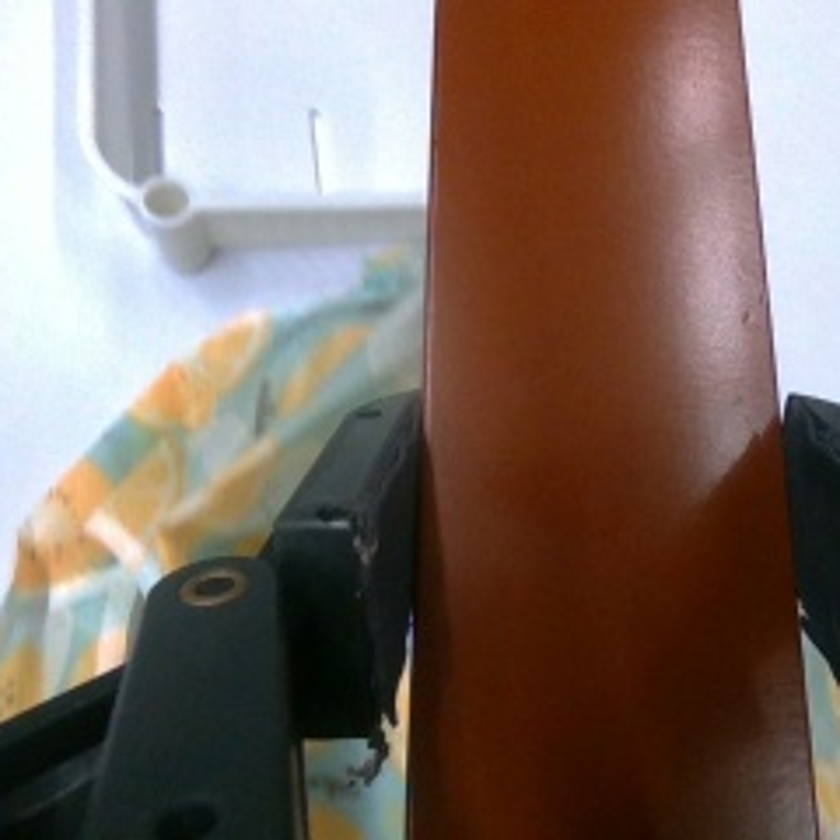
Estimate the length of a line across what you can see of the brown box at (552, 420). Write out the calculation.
True size ≈ 4.0 cm
Opposite edges: (428, 420), (778, 420)
Size in the image = 778 − 428 = 350 px
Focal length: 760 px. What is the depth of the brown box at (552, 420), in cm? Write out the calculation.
Depth = focal length × true size / size in the image = 760 × 4.0 / 350 = 8.7 cm
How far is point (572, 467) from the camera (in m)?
0.09
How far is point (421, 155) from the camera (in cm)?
29.5
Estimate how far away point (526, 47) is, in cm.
9.9
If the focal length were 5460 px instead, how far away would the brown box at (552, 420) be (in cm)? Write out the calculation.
Depth = focal length × true size / size in the image = 5460 × 4.0 / 350 = 62.4 cm
